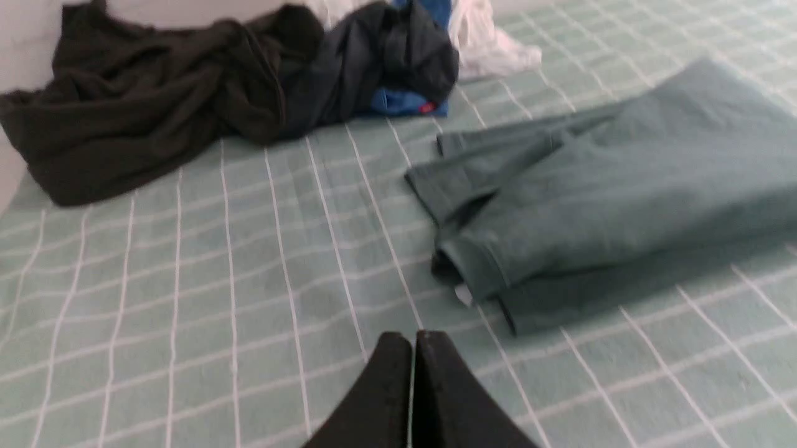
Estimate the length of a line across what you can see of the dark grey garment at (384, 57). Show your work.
True size ≈ 19.4 cm
Opposite edges: (280, 82), (450, 42)
Apparent size = √((450 − 280)² + (82 − 42)²) = 175 px
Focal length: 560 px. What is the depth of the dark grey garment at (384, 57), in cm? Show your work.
Distance = focal length × true size / apparent size = 560 × 19.4 / 175 = 62.1 cm
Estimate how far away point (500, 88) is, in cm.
64.5
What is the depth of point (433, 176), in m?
0.540
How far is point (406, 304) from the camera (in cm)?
43.6
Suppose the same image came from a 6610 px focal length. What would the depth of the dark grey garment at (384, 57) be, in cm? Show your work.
Distance = focal length × true size / apparent size = 6610 × 19.4 / 175 = 732.8 cm
